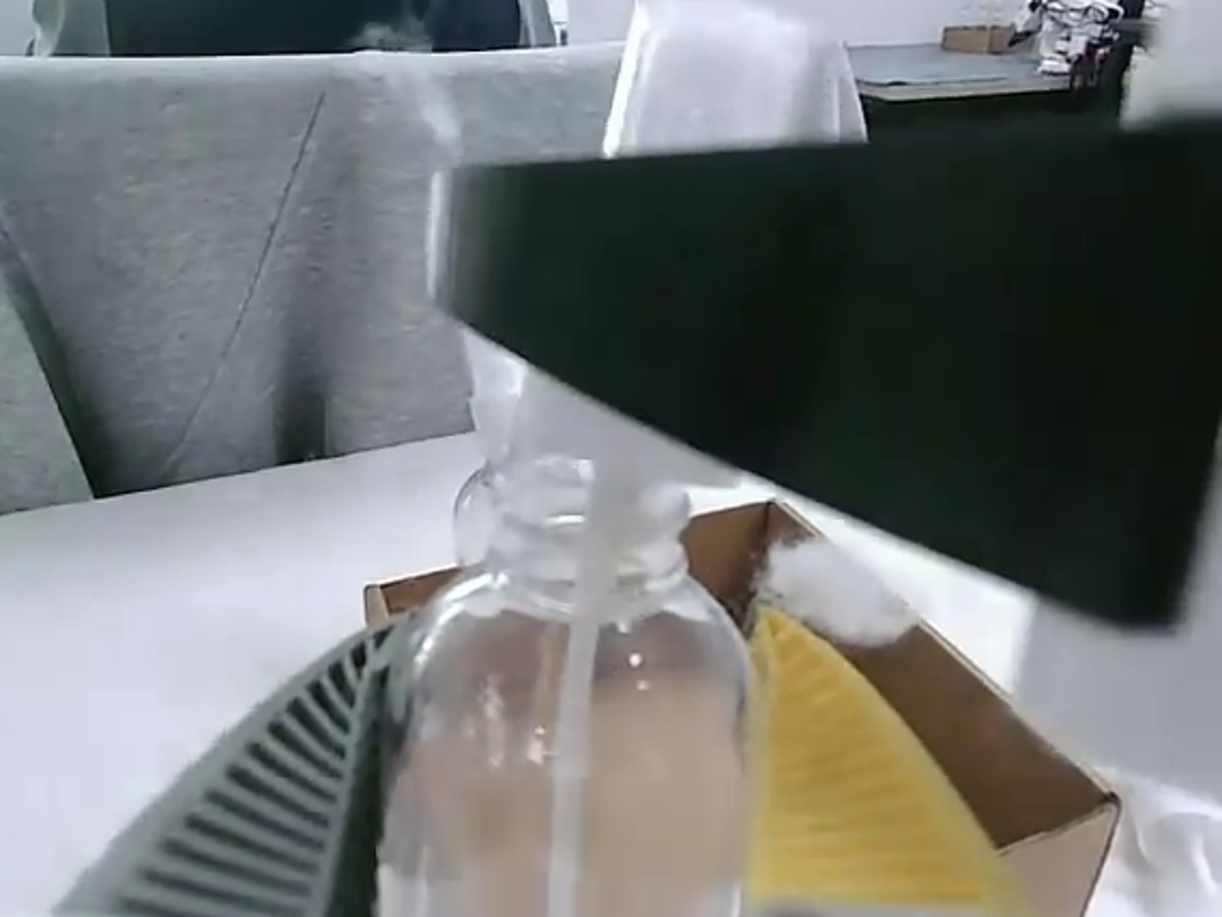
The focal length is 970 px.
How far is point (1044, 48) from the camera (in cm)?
171.7
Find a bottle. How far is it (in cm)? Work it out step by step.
Location: (484, 703)
Edges: (390, 700), (744, 706)
Apparent size = √((744 − 390)² + (706 − 700)²) = 354 px
Real size ≈ 3.9 cm
Distance = focal length × real size / apparent size = 970 × 3.9 / 354 = 10.7 cm
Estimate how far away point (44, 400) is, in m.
0.468
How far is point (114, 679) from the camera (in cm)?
36.3
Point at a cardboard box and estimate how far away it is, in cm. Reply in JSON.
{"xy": [961, 37], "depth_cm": 205.0}
